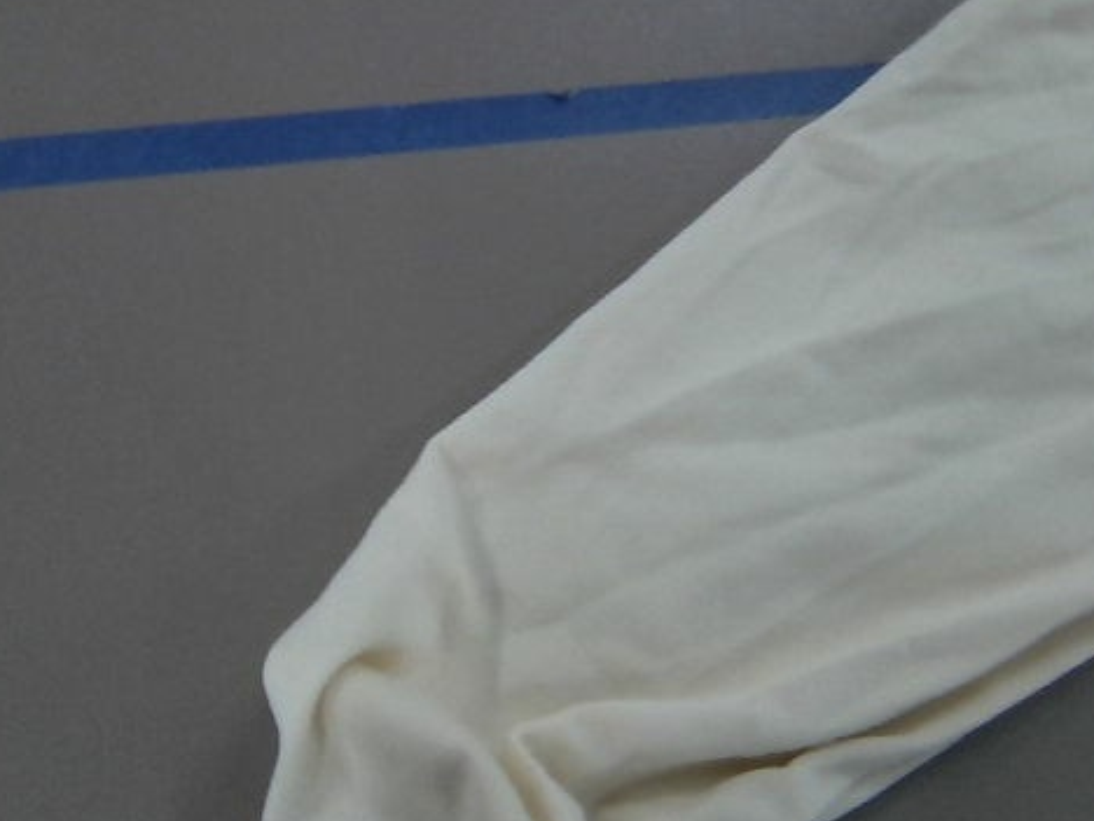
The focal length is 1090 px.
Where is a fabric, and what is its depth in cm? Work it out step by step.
Location: (854, 471)
Edge pixels: (636, 273), (987, 716)
Size in the image = √((987 − 636)² + (716 − 273)²) = 565 px
True size ≈ 10.0 cm
Depth = focal length × true size ÷ size in the image = 1090 × 10.0 ÷ 565 = 19.3 cm
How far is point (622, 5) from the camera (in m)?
0.218
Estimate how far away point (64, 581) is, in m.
0.183
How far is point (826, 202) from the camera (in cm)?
21.1
